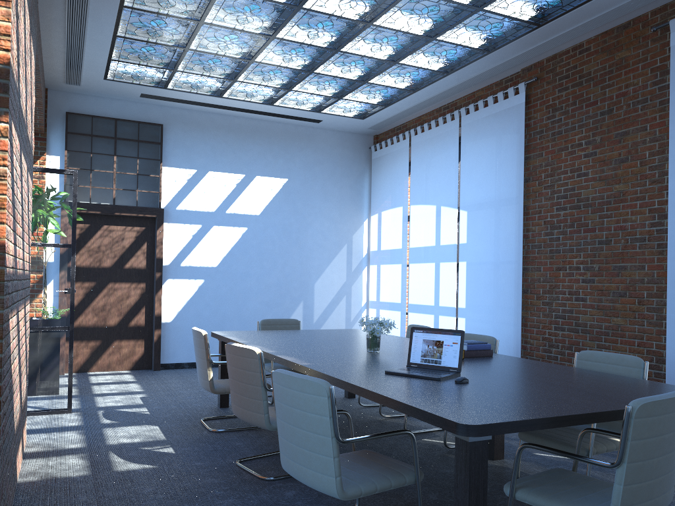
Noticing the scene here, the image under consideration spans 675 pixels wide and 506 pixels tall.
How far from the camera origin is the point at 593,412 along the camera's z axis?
265 centimetres

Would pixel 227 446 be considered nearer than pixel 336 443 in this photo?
No

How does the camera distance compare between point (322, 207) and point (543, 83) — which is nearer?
point (543, 83)

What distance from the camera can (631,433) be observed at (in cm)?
239

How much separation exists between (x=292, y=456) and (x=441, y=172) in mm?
6163

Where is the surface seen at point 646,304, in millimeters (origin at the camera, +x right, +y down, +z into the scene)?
(2900, 266, 5473)

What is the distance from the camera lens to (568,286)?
249 inches

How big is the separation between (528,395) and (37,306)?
191 inches

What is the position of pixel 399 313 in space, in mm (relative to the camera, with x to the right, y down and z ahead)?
(985, 591, 9336)

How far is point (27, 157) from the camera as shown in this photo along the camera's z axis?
407 centimetres

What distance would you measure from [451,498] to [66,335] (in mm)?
4176

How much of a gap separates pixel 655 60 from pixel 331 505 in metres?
4.92

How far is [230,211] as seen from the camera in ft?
30.5

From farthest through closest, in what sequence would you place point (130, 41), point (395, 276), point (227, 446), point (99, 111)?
point (395, 276)
point (99, 111)
point (130, 41)
point (227, 446)

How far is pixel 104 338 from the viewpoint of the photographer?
856 cm

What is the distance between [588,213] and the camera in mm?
6102

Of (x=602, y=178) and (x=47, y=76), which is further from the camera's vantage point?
(x=47, y=76)

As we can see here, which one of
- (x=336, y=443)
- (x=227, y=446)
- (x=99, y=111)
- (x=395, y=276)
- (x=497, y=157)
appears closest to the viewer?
(x=336, y=443)

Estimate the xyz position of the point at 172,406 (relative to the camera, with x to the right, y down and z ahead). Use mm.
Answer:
(-1788, 1407, 6326)

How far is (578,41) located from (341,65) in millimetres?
2666

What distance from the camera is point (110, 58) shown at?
7.02m

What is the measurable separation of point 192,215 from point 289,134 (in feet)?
7.01

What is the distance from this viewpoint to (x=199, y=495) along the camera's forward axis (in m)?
3.73
